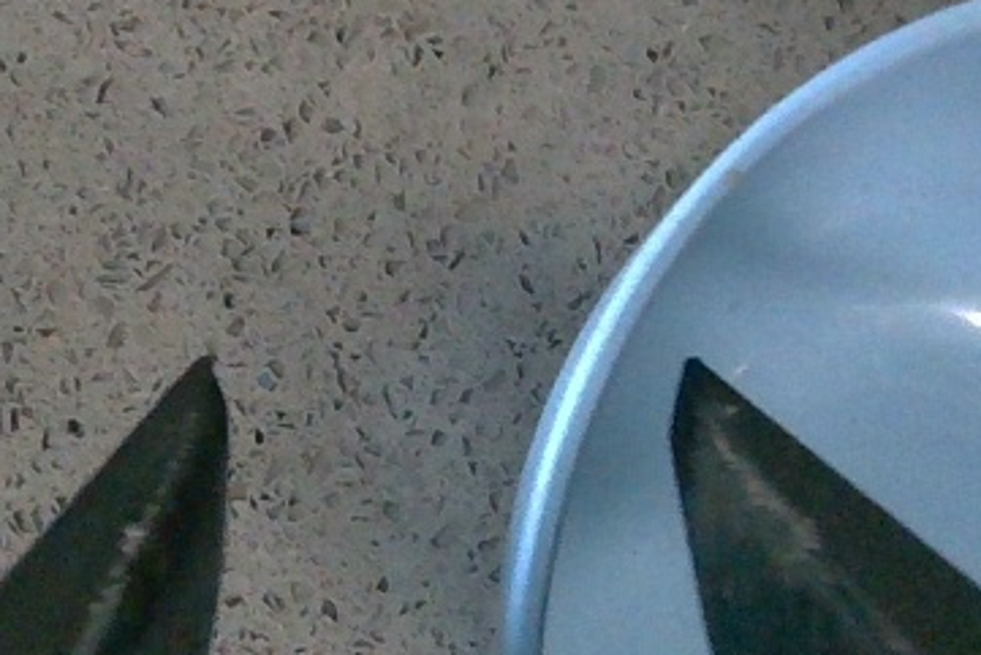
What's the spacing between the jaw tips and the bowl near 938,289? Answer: 7.8cm
